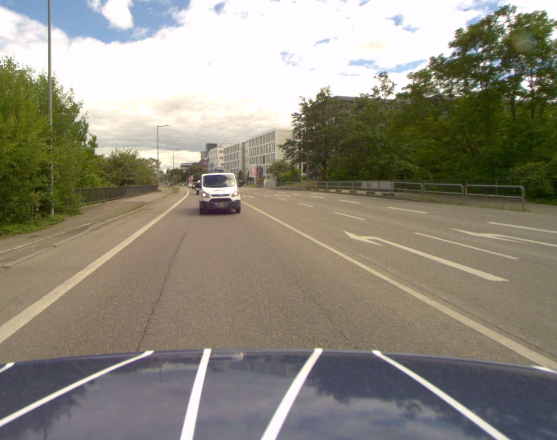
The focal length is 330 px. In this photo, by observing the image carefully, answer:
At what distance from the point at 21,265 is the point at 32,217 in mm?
6619

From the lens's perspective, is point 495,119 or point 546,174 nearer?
point 546,174

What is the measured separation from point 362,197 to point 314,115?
27.4 meters

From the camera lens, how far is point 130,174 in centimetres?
4109

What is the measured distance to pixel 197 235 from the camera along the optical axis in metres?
10.1

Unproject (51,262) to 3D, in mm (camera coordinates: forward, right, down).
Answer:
(6439, -4971, 972)

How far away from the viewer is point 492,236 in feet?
35.1

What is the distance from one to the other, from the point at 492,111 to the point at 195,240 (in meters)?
22.3

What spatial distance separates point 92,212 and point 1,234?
586cm

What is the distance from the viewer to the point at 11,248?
7885mm

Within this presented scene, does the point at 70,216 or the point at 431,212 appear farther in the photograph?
the point at 431,212

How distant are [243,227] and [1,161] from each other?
8323 millimetres

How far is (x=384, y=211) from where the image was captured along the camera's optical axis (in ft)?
56.6

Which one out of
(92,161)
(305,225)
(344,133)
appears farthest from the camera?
(344,133)

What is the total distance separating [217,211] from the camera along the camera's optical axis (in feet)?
58.6

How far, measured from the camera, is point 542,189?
18.8 meters

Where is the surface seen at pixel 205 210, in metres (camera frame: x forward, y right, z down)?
(14.76, -3.43, -0.44)

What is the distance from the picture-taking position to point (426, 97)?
2972 cm

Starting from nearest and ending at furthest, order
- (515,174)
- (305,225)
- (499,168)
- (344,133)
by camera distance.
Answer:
(305,225), (515,174), (499,168), (344,133)

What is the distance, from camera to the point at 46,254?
712 centimetres

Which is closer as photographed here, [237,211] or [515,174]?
[237,211]

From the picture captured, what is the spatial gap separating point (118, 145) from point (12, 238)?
39.8 meters

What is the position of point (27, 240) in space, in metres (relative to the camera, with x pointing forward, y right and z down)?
(8.96, -7.82, 0.72)
